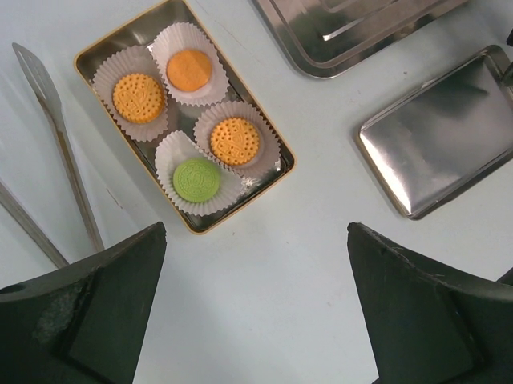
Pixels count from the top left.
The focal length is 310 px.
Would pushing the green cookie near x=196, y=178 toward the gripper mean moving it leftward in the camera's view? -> No.
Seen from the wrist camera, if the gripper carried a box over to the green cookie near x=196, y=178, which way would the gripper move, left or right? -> Left.
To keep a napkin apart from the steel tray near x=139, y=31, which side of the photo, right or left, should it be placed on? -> Right.
